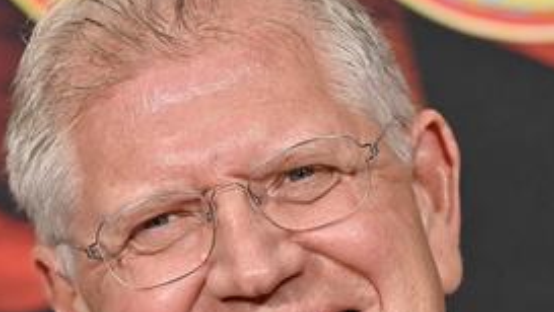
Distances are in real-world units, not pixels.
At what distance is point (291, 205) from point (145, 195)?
15 centimetres

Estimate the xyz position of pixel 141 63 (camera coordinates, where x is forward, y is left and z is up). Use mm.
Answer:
(4073, 141, 96)

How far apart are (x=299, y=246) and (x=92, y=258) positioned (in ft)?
0.98

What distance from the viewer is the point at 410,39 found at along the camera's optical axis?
5.68m

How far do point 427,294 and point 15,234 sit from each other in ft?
5.14

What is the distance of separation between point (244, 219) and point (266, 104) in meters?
0.14

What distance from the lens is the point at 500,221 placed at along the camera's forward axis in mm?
5725

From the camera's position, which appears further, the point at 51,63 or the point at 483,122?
the point at 483,122

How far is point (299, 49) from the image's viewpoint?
4112 millimetres

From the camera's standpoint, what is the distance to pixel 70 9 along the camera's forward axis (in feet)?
13.8

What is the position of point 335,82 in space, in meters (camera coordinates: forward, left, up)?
(4.11, -0.06, 0.08)

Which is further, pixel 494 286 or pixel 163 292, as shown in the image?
pixel 494 286

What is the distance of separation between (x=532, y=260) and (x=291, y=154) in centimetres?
179

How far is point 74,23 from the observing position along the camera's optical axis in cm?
416

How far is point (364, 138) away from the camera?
411 cm

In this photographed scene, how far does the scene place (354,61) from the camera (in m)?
4.15

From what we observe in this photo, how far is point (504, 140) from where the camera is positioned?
5703mm

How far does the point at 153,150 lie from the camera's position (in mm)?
4013

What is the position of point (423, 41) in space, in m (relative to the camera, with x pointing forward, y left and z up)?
(5.68, -0.21, 0.17)

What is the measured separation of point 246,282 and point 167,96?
0.74ft

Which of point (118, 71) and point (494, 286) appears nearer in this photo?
point (118, 71)
